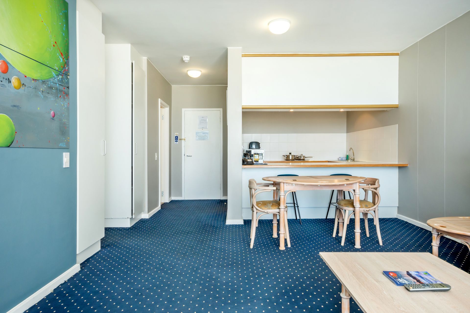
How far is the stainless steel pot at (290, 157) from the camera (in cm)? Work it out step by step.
Opposite edges: (282, 155), (296, 155)
Real size across the line of sight ≈ 31.6 cm
Size in pixels = 296 - 282 = 14 px
Focal length ≈ 260 px
Distance from the camera = focal length * real size / size in pixels = 260 * 31.6 / 14 = 586.9 cm
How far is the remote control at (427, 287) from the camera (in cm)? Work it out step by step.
Opposite edges: (405, 287), (450, 287)
Real size across the line of sight ≈ 22.1 cm
Size in pixels = 450 - 405 = 45 px
Distance from the camera = focal length * real size / size in pixels = 260 * 22.1 / 45 = 127.7 cm
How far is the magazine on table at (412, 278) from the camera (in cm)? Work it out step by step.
Opposite edges: (382, 271), (441, 283)
Real size across the line of sight ≈ 32.0 cm
Size in pixels = sqrt((441 - 382)^2 + (283 - 271)^2) = 60 px
Distance from the camera = focal length * real size / size in pixels = 260 * 32.0 / 60 = 138.7 cm
